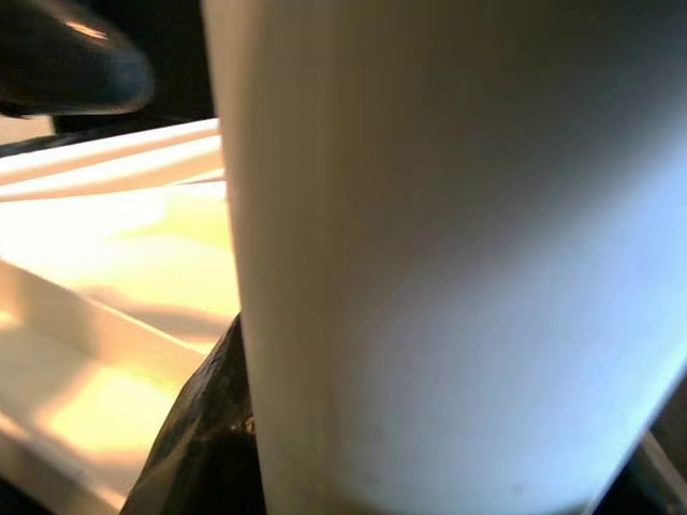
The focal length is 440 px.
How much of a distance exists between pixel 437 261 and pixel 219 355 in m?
0.04

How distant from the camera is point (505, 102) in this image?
0.146 feet

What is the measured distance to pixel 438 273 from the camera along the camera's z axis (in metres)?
0.05

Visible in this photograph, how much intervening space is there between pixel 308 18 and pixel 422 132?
0.054ft

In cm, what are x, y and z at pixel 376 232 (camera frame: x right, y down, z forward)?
(0.4, -0.2, 5.1)

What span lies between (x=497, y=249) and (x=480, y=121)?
0.049 feet

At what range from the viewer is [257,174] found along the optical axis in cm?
5.4

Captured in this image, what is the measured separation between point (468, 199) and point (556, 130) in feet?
0.04

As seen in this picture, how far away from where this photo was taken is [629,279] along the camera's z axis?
5.2cm

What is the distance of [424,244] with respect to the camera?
0.167 ft

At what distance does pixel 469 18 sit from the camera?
4.2 cm

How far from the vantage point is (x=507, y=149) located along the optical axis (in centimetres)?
4.6

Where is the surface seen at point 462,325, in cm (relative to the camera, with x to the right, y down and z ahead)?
(1.5, 0.9, 5.4)

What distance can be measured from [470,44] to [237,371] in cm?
5.4

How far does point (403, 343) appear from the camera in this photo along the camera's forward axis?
0.06 m

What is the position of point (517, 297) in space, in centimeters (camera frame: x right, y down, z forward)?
(2.1, 0.6, 5.3)

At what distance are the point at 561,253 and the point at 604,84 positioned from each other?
0.061 ft

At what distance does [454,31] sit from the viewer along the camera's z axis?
0.04 metres
